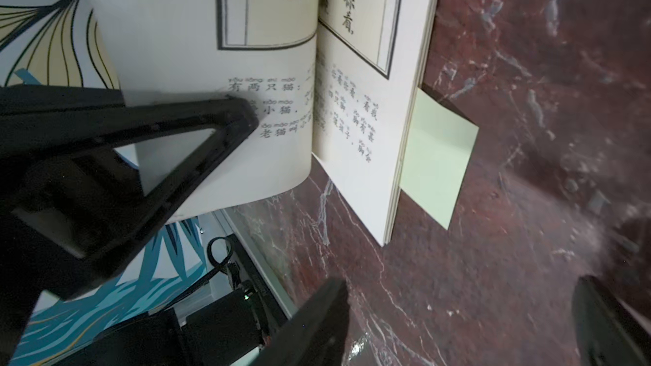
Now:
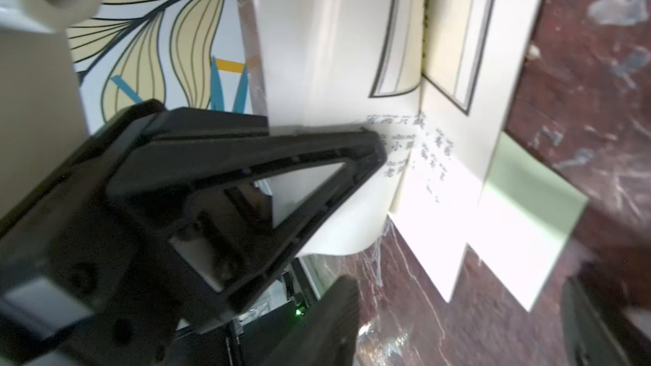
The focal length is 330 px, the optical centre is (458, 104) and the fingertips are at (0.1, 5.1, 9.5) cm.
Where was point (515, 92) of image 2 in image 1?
[424, 43]
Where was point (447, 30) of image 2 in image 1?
[370, 9]
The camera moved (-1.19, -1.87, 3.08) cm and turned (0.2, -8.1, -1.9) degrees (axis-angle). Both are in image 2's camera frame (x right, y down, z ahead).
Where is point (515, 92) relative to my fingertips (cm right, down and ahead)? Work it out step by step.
Same point in image 1: (424, 43)
Lens distortion: small, but non-square pixels can throw off triangulation
Estimated depth ≈ 10.0 cm
Right of the camera = (x − centre x) × depth / focal length = (515 − 458) × 10.0 / 330 = 1.7 cm
Down from the camera = (y − centre y) × depth / focal length = (92 − 104) × 10.0 / 330 = -0.4 cm
Offset = (right, down, depth) − fingertips = (1.7, -0.4, 10.0) − (0.1, 5.1, 9.5) = (1.6, -5.5, 0.5) cm
Would closing now pinch that exact spot? no
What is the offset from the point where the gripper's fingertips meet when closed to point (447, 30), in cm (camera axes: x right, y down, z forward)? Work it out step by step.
Same point in image 1: (370, 9)
Lens distortion: small, but non-square pixels can throw off triangulation
Estimated depth ≈ 11.7 cm
Right of the camera ≈ -0.4 cm
Down from the camera ≈ -2.4 cm
Offset = (right, down, depth) − fingertips = (-0.4, -2.4, 11.7) − (0.1, 5.1, 9.5) = (-0.5, -7.5, 2.2) cm
Would closing now pinch that exact spot? no
